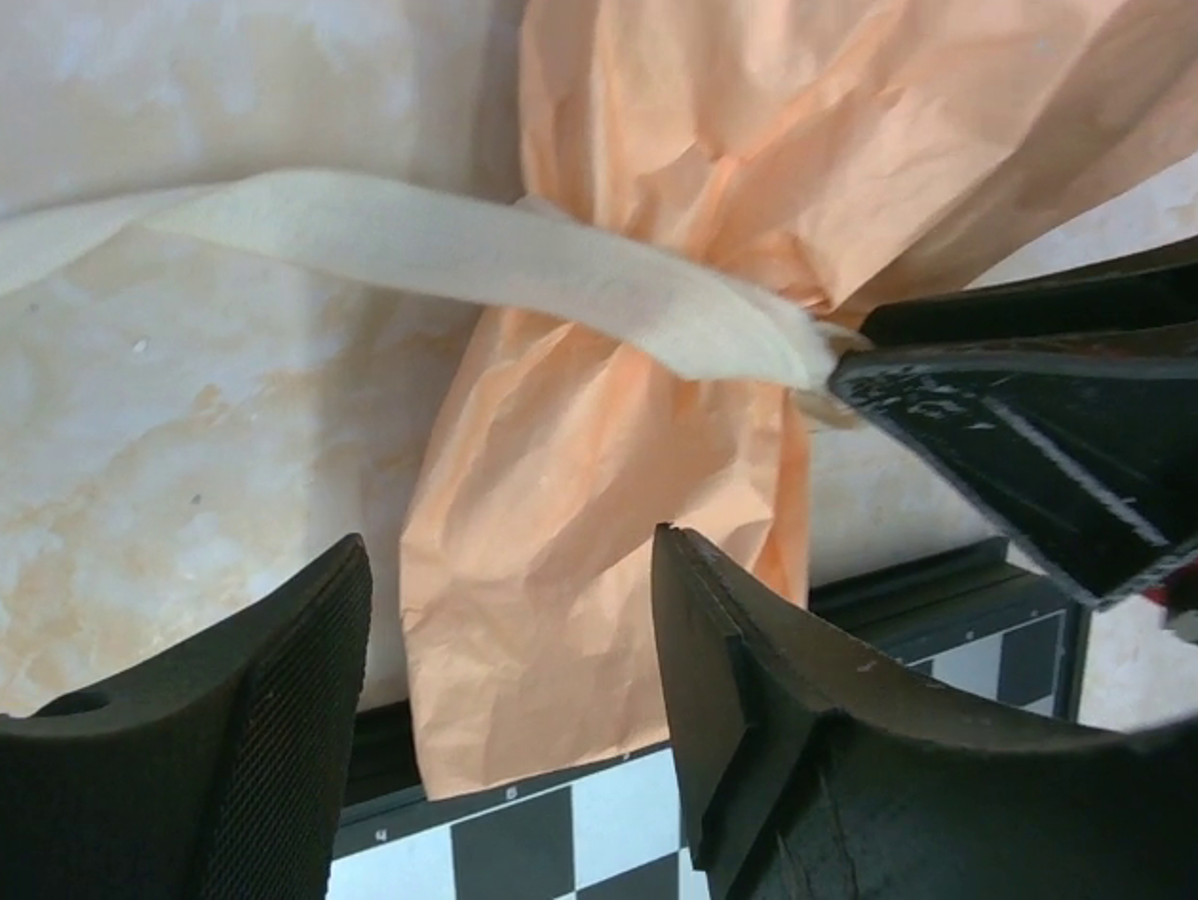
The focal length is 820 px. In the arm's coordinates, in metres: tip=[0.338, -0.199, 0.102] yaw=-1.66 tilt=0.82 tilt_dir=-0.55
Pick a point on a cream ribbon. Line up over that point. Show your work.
Cream ribbon: pixel (381, 233)
Spot straight below the gripper: (425, 493)
Offset right in the image: about -0.008 m
Offset up in the image: about 0.062 m
Image right, in the arm's axes = (cos(yaw), sin(yaw)) = (cos(-1.66), sin(-1.66)) = (-0.089, -0.996)
Image up, in the arm's axes = (-sin(yaw), cos(yaw)) = (0.996, -0.089)
Move = offset right * image right + offset up * image up = -0.008 * (-0.089, -0.996) + 0.062 * (0.996, -0.089) = (0.062, 0.002) m
Goal = tip + move = (0.338, -0.199) + (0.062, 0.002) = (0.400, -0.197) m
Distance to move = sqrt(0.062^2 + 0.002^2) = 0.062 m
Lined up before moving (within 0.02 m)? 0.062 >= 0.02, so no
